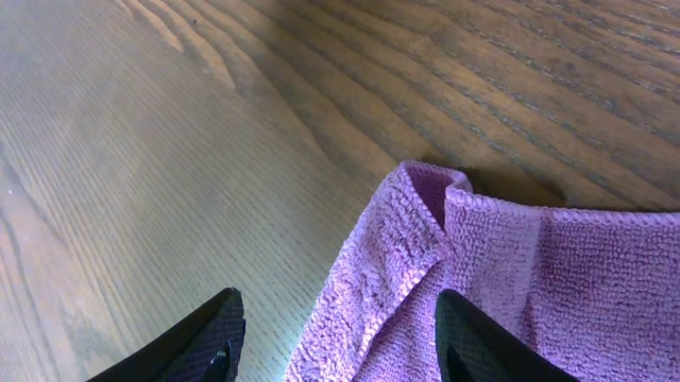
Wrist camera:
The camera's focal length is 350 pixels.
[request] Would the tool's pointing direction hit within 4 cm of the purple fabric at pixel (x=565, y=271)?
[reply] no
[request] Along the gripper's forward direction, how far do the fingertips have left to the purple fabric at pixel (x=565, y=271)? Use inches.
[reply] 0.8 in
